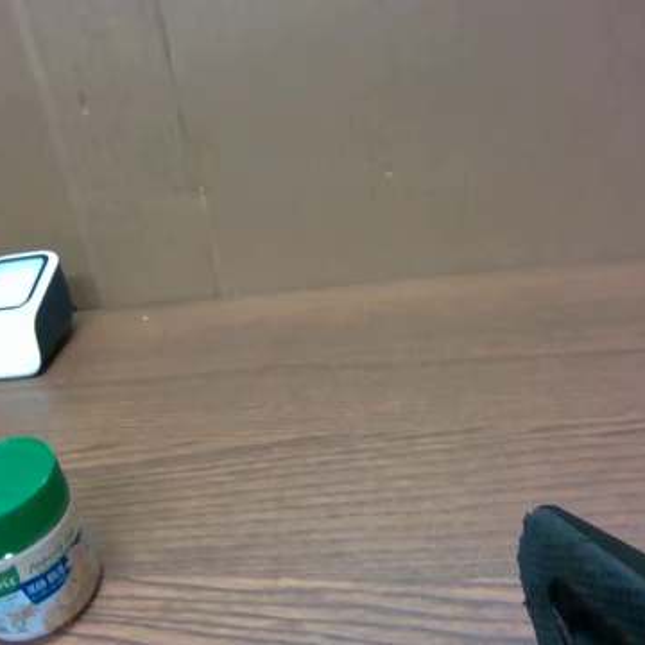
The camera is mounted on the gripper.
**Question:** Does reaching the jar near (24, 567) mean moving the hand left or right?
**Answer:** Left.

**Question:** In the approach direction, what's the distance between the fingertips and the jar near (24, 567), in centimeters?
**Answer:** Approx. 12.9 centimeters.

